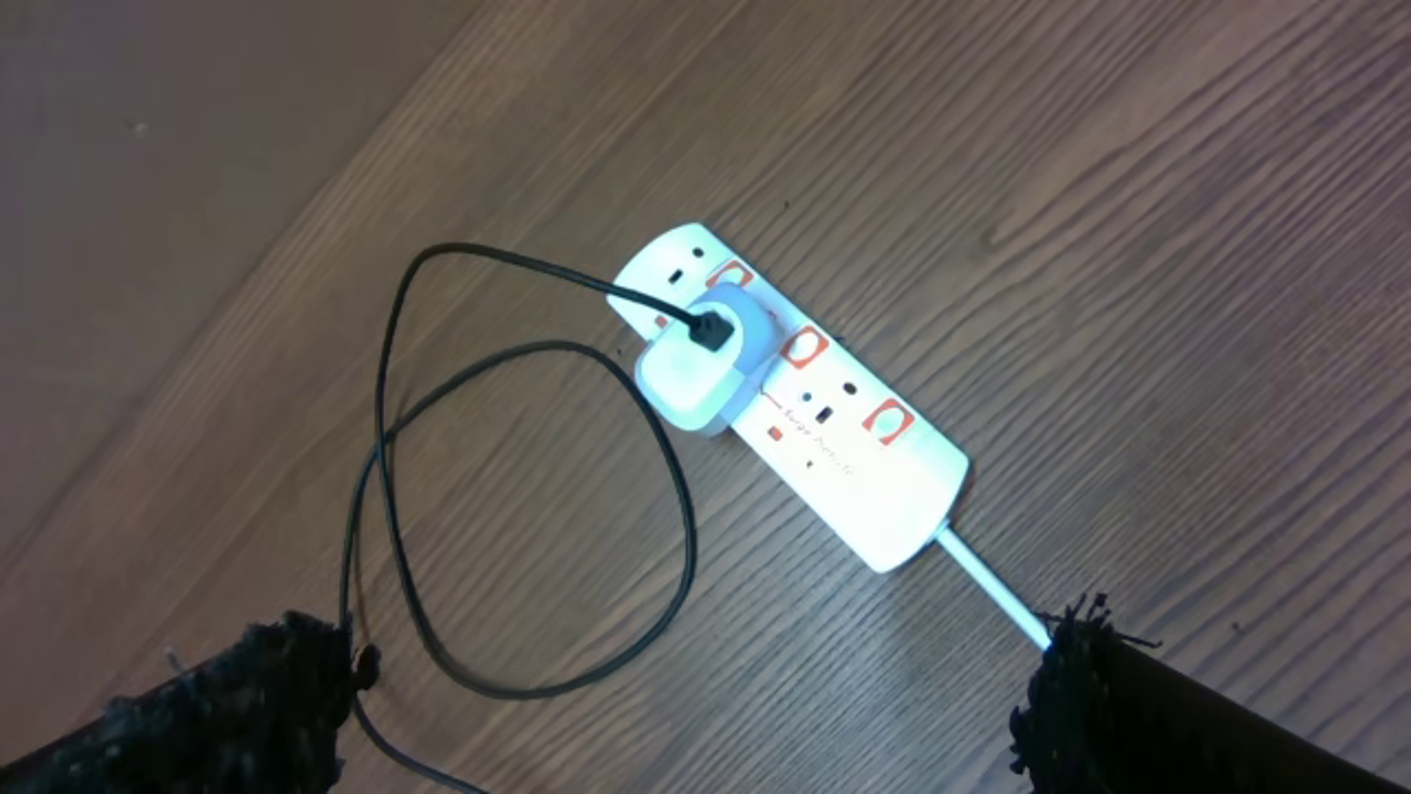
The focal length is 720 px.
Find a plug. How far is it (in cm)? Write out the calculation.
Pixel: (702, 365)
Opposite edges: (660, 413), (764, 309)
Span in pixels = sqrt((764 - 660)^2 + (413 - 309)^2) = 147 px
Actual span ≈ 6.8 cm
Distance = focal length * actual span / span in pixels = 720 * 6.8 / 147 = 33.3 cm
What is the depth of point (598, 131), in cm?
44.7
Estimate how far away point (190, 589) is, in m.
0.489
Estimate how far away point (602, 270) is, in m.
0.425
